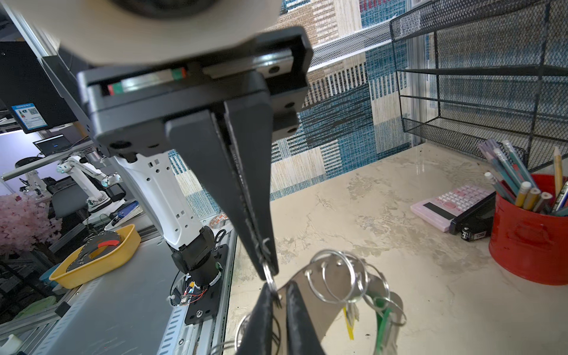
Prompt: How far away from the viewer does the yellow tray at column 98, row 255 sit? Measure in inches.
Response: The depth is 28.0 in.

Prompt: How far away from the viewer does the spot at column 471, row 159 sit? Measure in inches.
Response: The depth is 21.7 in.

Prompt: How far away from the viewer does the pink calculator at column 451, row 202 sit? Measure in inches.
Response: The depth is 16.9 in.

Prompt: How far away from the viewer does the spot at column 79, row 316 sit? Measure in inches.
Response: The depth is 21.5 in.

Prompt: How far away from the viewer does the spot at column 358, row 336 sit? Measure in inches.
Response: The depth is 12.0 in.

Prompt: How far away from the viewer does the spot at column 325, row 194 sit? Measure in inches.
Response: The depth is 25.5 in.

